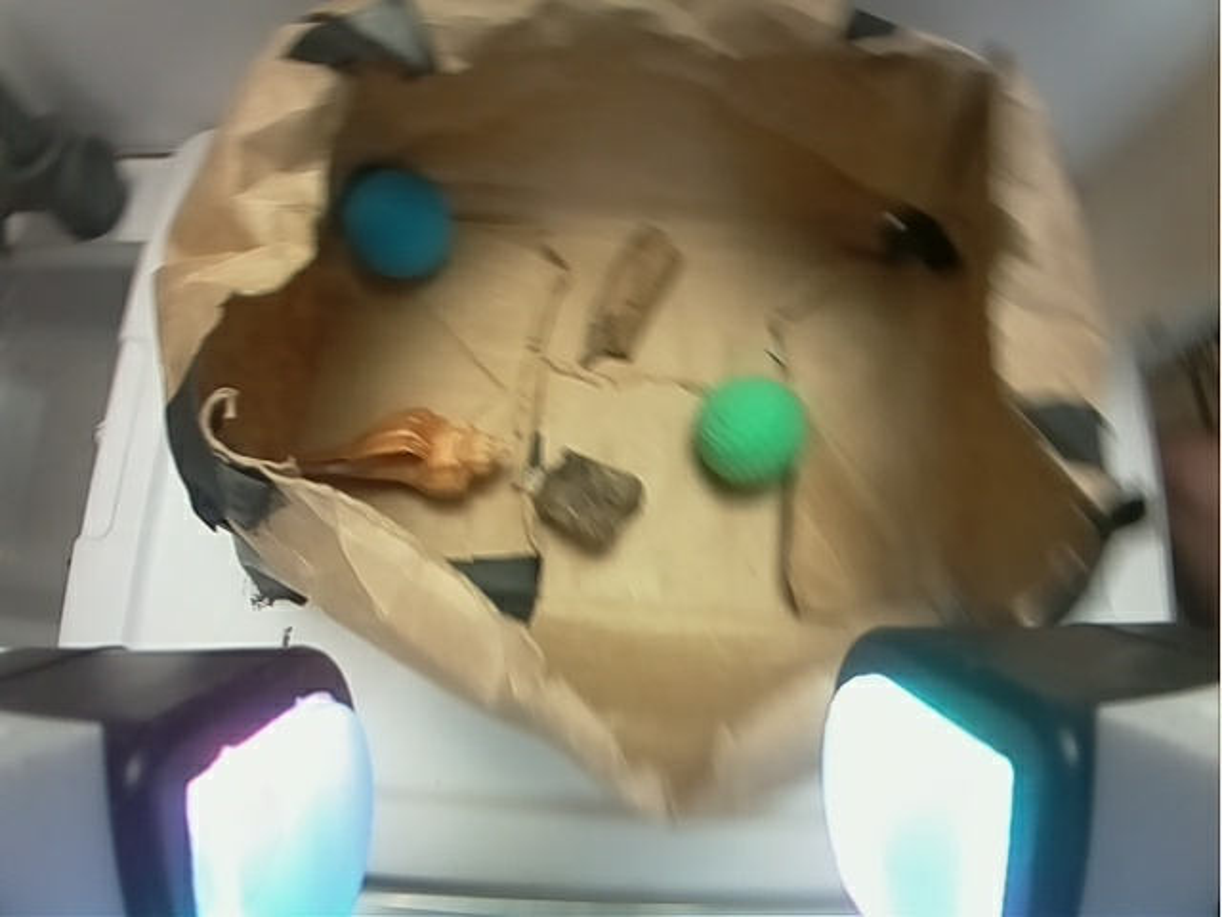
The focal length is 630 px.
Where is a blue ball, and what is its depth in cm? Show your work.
Position in the image: (396, 224)
Edges: (338, 223), (451, 223)
Span in the image = 451 - 338 = 113 px
True span ≈ 4.3 cm
Depth = focal length × true span / span in the image = 630 × 4.3 / 113 = 24.0 cm
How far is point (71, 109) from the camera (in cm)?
25.9
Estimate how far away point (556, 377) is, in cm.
25.4
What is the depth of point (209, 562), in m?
0.231
